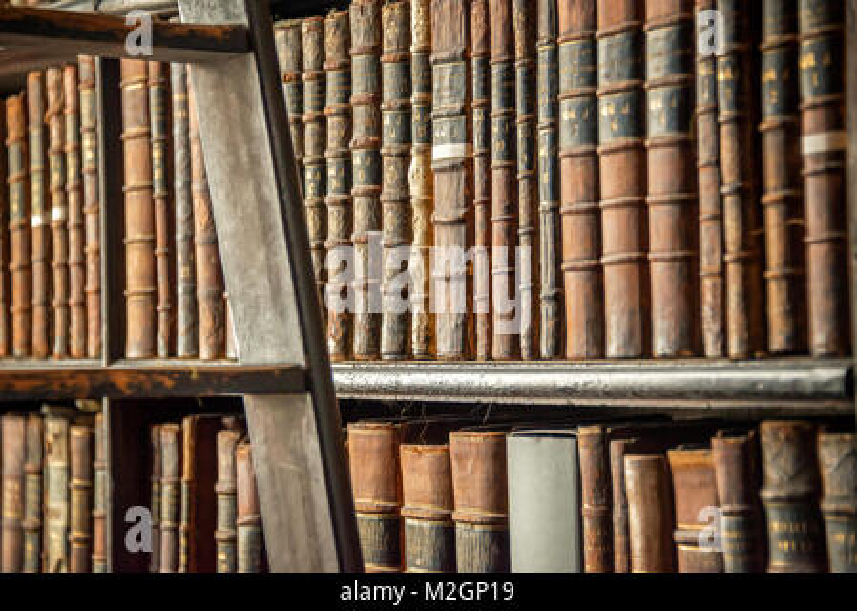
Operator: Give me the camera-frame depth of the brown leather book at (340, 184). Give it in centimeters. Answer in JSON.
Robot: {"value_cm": 136.3}
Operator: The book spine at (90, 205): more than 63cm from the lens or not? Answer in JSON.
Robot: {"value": true}
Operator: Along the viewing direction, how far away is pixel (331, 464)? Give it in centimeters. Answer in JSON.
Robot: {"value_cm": 111.0}
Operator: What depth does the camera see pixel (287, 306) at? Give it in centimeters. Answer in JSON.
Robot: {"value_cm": 112.0}
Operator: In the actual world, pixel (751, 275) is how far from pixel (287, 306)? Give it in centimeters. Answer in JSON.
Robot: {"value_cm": 29.1}
